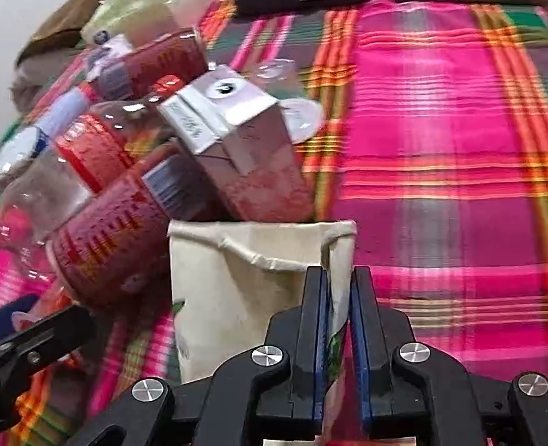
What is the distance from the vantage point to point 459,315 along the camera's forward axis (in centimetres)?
13.7

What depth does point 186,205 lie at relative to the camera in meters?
0.164

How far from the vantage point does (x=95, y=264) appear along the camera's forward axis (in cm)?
15.6

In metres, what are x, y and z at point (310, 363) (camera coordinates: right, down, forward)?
(0.007, 0.031, 0.081)

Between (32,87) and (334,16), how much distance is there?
27.42 inches

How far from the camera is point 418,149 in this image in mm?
189

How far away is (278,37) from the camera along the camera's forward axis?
30.0 cm

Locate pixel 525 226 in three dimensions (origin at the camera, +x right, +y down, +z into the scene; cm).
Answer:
(11.1, 0.4, 14.6)

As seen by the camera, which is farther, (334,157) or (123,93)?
(123,93)

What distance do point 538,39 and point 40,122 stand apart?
0.415m

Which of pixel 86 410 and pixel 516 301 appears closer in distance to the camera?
pixel 516 301

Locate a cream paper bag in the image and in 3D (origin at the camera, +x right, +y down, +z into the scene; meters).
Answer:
[241, 295], at (-0.011, 0.024, 0.128)

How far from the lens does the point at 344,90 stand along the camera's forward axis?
23.2 centimetres

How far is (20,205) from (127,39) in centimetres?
20.4

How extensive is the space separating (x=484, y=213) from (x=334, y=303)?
3.65 inches

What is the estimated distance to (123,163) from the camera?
0.201 m

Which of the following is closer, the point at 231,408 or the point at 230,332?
the point at 231,408

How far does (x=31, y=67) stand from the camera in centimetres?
63.5
